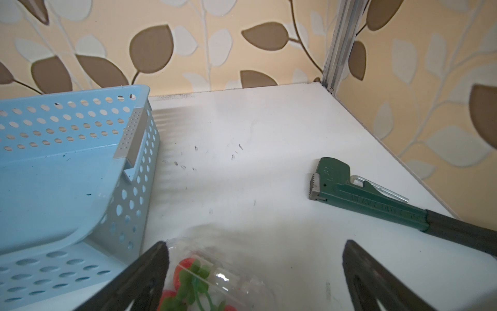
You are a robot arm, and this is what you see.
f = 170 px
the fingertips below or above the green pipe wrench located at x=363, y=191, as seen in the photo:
below
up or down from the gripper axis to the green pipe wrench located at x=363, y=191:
down
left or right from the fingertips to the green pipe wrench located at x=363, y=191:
right
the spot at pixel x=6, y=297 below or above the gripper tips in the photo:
below
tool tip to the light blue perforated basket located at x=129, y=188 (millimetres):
135
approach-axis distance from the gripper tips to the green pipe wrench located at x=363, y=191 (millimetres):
104
